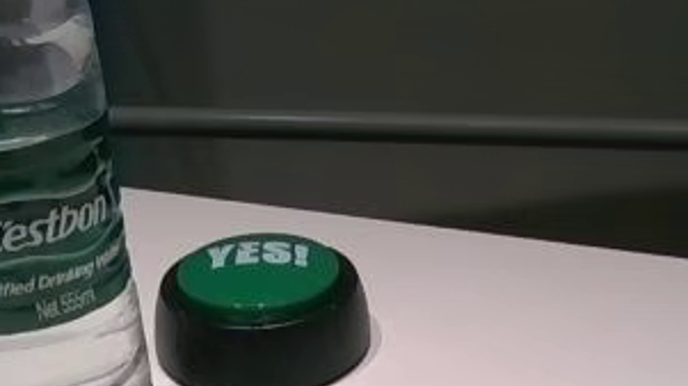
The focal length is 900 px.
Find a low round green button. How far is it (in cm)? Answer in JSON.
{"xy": [250, 277], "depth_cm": 32.9}
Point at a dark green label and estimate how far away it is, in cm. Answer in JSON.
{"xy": [8, 236], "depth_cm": 22.8}
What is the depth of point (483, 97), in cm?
86.4
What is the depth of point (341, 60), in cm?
87.0
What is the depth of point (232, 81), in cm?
90.1
